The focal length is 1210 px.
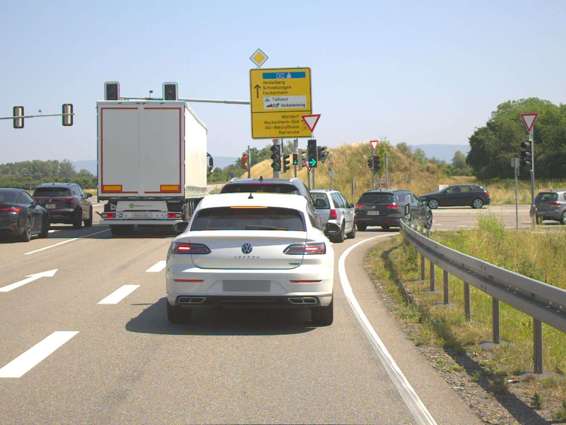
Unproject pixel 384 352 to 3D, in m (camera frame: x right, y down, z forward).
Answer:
(0.93, 1.28, 11.18)

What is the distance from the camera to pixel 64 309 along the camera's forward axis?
14.9m

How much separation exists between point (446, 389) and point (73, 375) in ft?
9.81

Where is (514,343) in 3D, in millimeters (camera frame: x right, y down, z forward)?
(2314, 1296, 12113)

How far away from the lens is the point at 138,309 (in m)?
14.8

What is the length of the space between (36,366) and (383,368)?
2.92 metres

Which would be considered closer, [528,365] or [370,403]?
[370,403]

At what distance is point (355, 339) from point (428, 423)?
441 centimetres

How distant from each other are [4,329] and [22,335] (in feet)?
2.55

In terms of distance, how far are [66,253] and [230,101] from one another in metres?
25.3

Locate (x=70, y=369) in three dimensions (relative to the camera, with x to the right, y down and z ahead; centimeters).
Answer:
(-177, 130, 1008)

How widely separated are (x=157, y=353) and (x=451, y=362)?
8.72 feet

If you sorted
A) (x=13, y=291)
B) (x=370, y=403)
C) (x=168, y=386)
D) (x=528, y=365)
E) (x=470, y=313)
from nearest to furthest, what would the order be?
(x=370, y=403) → (x=168, y=386) → (x=528, y=365) → (x=470, y=313) → (x=13, y=291)

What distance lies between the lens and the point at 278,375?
385 inches

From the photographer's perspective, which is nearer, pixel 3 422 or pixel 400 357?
pixel 3 422

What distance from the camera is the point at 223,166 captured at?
169ft

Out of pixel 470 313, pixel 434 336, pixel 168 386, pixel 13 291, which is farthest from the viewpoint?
pixel 13 291

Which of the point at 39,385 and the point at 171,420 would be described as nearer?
the point at 171,420

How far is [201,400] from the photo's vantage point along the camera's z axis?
868 cm

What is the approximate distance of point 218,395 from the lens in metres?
8.80

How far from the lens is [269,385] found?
370 inches

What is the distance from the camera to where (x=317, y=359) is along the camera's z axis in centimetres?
1078

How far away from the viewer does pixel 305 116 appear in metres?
52.1
